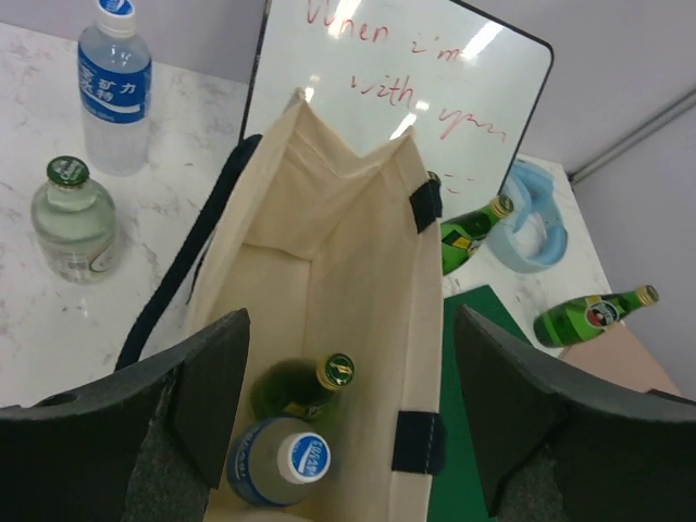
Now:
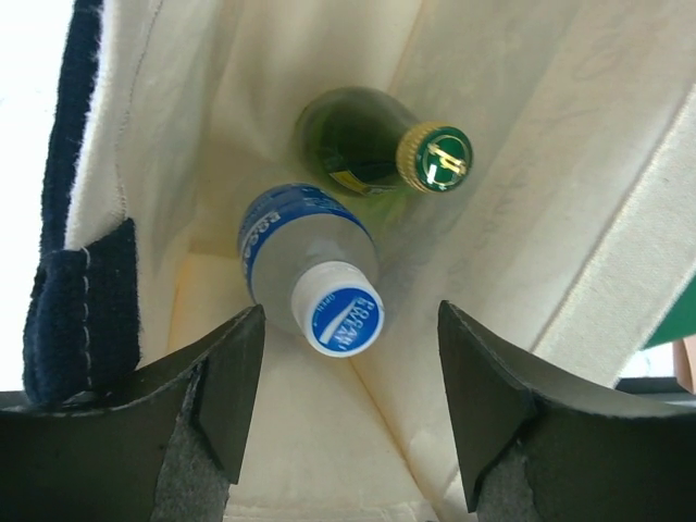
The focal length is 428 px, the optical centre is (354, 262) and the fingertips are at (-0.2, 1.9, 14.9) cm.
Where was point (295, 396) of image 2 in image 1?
out of view
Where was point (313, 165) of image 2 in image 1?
[269, 414]
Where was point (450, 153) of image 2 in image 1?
[342, 364]
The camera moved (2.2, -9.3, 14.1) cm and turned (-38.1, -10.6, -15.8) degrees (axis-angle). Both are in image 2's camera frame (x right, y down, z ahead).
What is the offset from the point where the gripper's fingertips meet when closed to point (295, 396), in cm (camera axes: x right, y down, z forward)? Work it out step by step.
In image 1: out of view, so can't triangulate
Depth ≈ 18.4 cm
Right of the camera = (x − centre x) × depth / focal length = (295 − 354) × 18.4 / 428 = -2.5 cm
Down from the camera = (y − centre y) × depth / focal length = (396 − 262) × 18.4 / 428 = 5.8 cm
From the fingertips = (right, down, depth) − fingertips = (-2.5, 5.8, 18.4) − (-0.2, 1.9, 14.9) = (-2.3, 3.9, 3.5) cm
If I closed now, would that point be between the fingertips? no
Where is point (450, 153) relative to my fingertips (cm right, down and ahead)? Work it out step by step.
In image 1: (342, 364)
Lens distortion: small
With the camera's turn undone = (342, 364) rotated by (38.1, 10.6, 15.8) degrees = (439, 72)
Disparity in y = 72 − 153 = -81 px
Pixels from centre = 72 − 262 = -190 px
Depth = (focal length × move down − pixels from centre × move ahead) / disparity = (428 × (-9.3) − (-190) × 14.1) / (-81) = (-3980.4 − (-2679)) / (-81) = -1301.4 / (-81) = 16.1 cm
Right of the camera = (x − centre x) × depth / focal length = (450 − 354) × 16.1 / 428 = 3.6 cm
Down from the camera = (y − centre y) × depth / focal length = (153 − 262) × 16.1 / 428 = -4.1 cm
From the fingertips = (right, down, depth) − fingertips = (3.6, -4.1, 16.1) − (-0.2, 1.9, 14.9) = (3.8, -6.0, 1.2) cm
If I closed now, would that point be between the fingertips? no
